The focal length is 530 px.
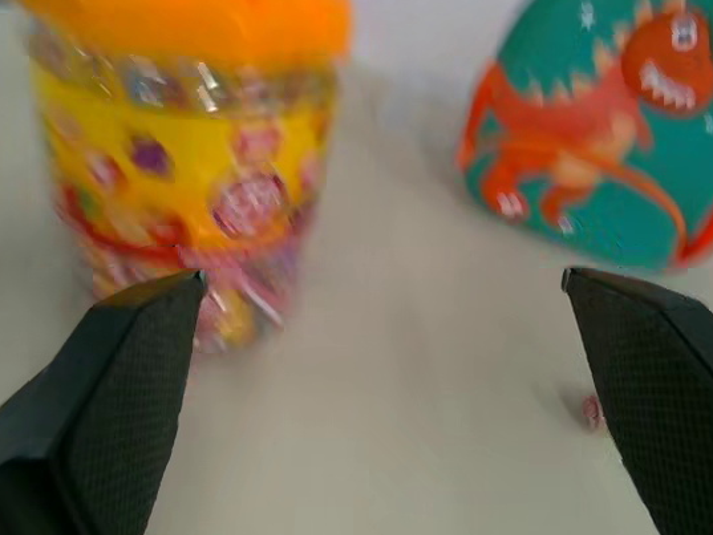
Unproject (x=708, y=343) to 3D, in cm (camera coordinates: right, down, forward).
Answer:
(4.6, 1.0, 6.7)

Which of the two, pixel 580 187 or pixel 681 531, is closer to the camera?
pixel 681 531

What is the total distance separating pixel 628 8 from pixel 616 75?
0.176 feet

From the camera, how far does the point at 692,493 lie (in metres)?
0.066

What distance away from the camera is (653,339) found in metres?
0.074

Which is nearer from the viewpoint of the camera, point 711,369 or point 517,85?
point 711,369

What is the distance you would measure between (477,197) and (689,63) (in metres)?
0.202

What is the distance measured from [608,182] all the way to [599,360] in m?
0.402

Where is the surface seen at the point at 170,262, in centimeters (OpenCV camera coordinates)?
(-8.9, -0.3, 25.0)

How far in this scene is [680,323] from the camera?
0.071m

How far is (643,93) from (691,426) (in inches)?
17.33

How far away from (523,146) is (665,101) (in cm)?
11.8

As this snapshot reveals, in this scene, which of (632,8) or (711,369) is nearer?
(711,369)

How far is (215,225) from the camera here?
0.239 metres

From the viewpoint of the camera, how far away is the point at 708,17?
1.314 ft

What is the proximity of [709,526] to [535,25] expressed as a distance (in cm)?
46.3

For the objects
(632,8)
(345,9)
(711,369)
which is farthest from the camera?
(632,8)

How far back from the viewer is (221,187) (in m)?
0.227

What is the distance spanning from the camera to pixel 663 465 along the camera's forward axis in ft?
0.236

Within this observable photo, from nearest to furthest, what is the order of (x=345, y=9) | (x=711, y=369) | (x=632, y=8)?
(x=711, y=369), (x=345, y=9), (x=632, y=8)

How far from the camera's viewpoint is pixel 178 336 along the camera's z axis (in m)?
0.090

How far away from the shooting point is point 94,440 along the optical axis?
6.2 centimetres

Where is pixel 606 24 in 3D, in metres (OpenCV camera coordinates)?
(0.209, -0.204, 0.423)
